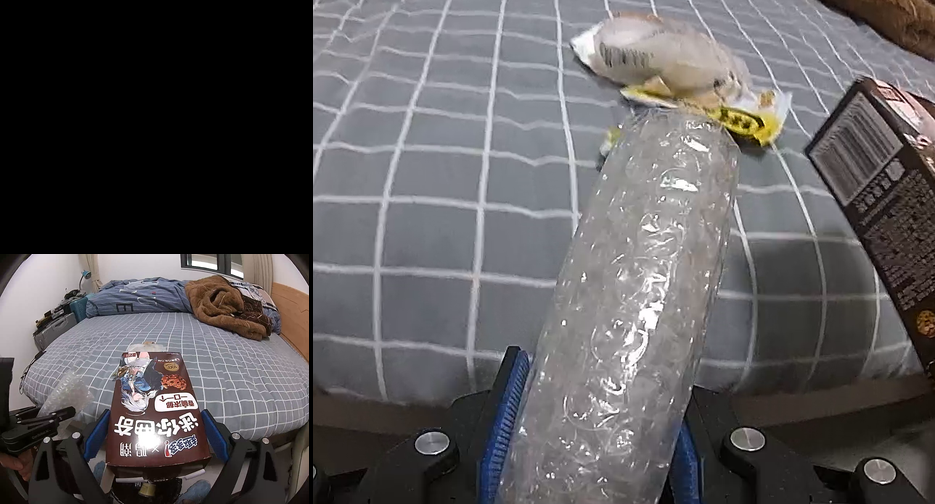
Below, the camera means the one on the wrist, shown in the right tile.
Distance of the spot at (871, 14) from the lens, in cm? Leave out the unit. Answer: 59.5
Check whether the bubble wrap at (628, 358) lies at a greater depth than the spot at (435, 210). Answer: no
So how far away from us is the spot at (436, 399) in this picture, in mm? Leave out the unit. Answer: 204
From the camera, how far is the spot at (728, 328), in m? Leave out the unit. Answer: 0.228
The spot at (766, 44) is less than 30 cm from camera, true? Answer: no
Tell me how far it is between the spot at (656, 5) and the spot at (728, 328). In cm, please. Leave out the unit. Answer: 34.9
